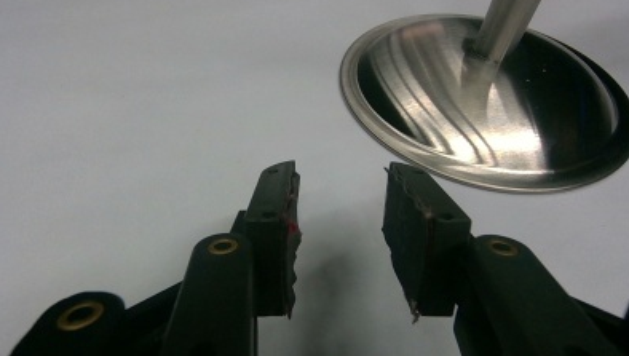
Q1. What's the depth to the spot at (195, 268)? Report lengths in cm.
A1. About 6.4 cm.

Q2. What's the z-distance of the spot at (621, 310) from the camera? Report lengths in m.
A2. Close to 0.113 m.

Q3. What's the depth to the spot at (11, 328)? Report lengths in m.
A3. Approximately 0.106 m.

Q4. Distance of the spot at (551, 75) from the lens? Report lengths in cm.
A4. Roughly 18.3 cm.

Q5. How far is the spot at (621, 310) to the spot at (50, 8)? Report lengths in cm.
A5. Close to 34.7 cm.

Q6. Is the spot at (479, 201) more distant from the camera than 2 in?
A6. Yes

